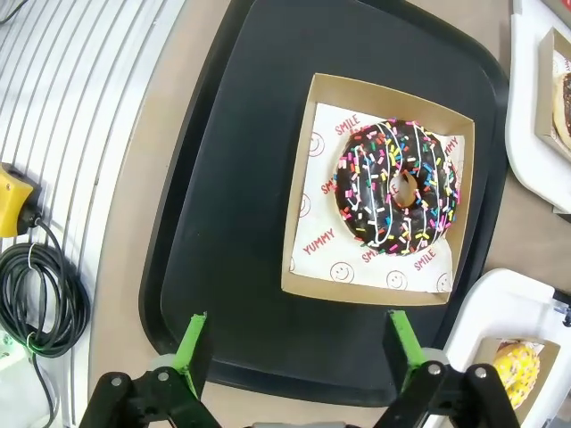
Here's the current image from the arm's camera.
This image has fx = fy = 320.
**From the camera's point of view, is the point at (x=411, y=267) more than 50 centimetres away? Answer yes or no.**
No

**How far away from the viewer does the point at (x=248, y=388) sit (centimetres)? Reply in plain English.**
I'd say 23.6 centimetres.

**How far is the point at (x=132, y=283) to the point at (x=559, y=291) (centimetres)? Reply in plain English.**
I'd say 40.7 centimetres.

**I'm wondering how far the point at (x=411, y=267) is from the point at (x=332, y=66). Measure in centimetres. Reply in plain English.**
About 16.7 centimetres.

**I need to know which of the point at (x=559, y=291) and the point at (x=88, y=14) is farther from the camera. Reply in plain English.**
The point at (x=88, y=14) is further away.

